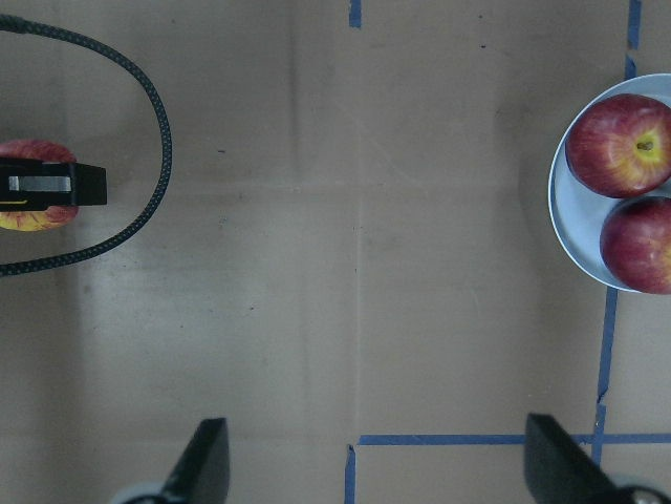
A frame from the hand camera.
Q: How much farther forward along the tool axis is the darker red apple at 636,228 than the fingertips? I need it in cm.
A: 23.1 cm
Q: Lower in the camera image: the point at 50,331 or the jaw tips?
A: The jaw tips
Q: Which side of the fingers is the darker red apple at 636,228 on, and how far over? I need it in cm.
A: Right: 22.2 cm
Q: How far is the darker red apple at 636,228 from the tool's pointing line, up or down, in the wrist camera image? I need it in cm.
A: Up: 5.4 cm
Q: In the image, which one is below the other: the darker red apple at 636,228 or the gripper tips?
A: The gripper tips
